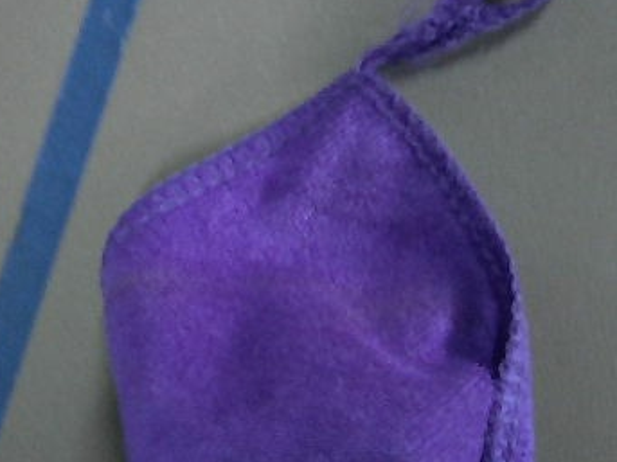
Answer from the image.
what depth is the point at [229, 153] at
173 mm

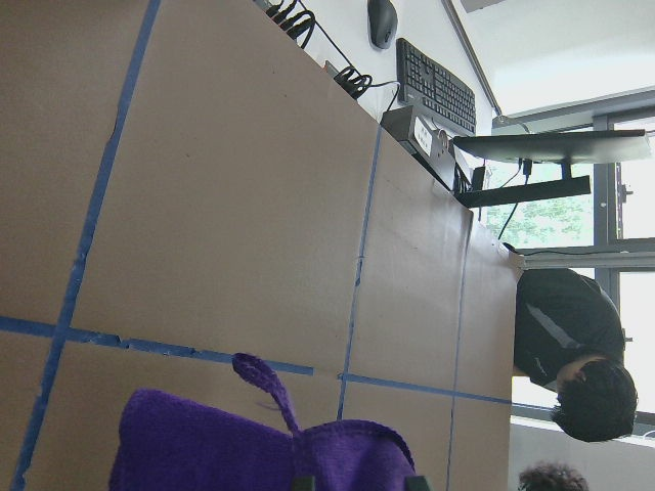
what depth is the point at [128, 43] at
423 mm

